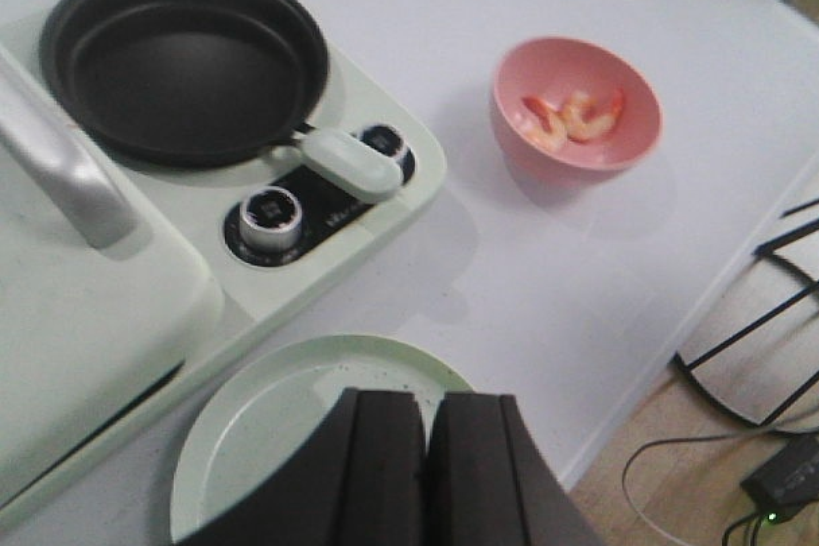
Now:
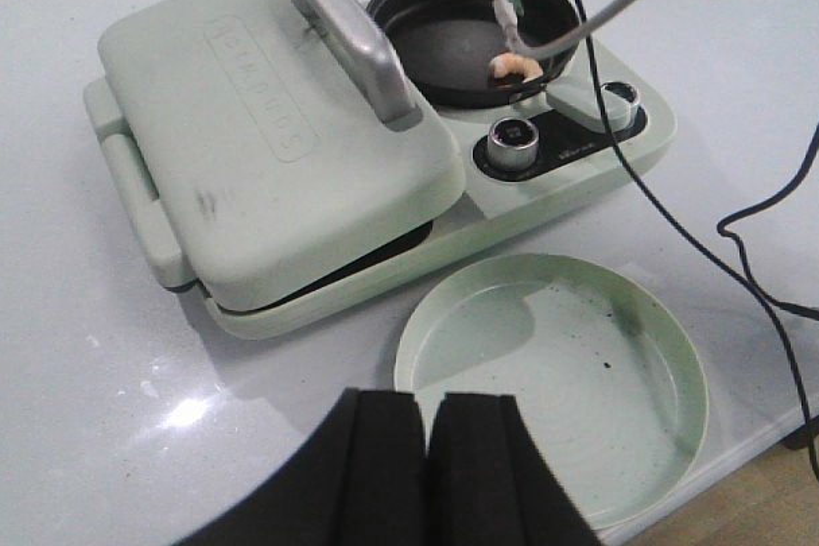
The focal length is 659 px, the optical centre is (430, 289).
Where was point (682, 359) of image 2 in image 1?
hidden
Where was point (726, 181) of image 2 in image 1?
[495, 201]
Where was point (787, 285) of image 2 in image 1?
[563, 313]
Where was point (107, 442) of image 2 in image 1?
out of view
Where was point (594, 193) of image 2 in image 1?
[371, 253]
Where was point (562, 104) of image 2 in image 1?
[322, 168]
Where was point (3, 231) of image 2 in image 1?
out of view
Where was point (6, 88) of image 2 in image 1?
out of view
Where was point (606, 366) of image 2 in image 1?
hidden
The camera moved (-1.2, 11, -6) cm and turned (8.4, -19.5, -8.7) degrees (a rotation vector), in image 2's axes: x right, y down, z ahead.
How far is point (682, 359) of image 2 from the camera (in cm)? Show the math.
In image 1: hidden, so can't triangulate
Depth by eye ≈ 41.0 cm
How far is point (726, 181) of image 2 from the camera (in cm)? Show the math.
In image 1: (495, 201)
Lens distortion: small
Corrected for the turn = (495, 201) rotated by (-8.4, 19.5, 8.7) degrees = (744, 325)
Shift in y = 325 − 181 = 144 px
Pixels from centre = 325 − 289 = 36 px
Depth = (focal length × move down − pixels from centre × move ahead) / shift = (659 × 11 − 36 × (-6)) / 144 = (7249 − (-216)) / 144 = 7465 / 144 = 51.8 cm
